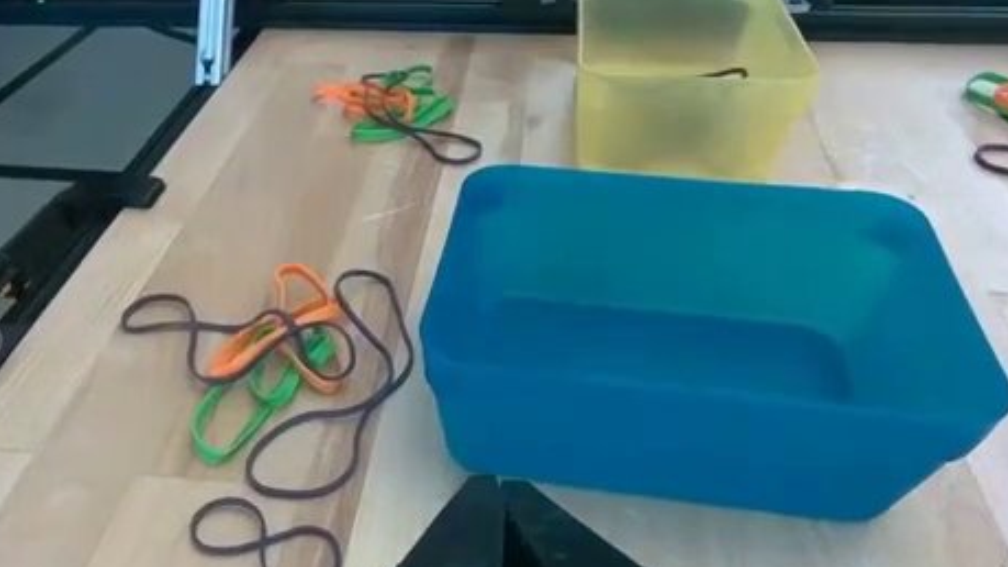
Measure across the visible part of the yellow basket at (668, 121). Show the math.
Physical span ≈ 12.0 cm
Opposite edges: (578, 81), (815, 81)
Span in the image = 815 - 578 = 237 px
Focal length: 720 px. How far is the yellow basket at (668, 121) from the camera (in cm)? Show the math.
Depth = focal length * physical span / span in the image = 720 * 12.0 / 237 = 36.5 cm
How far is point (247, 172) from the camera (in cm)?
44.6
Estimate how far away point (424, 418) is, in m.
0.303
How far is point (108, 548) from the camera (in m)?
0.264
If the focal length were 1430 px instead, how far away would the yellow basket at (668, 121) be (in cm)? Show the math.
Depth = focal length * physical span / span in the image = 1430 * 12.0 / 237 = 72.4 cm
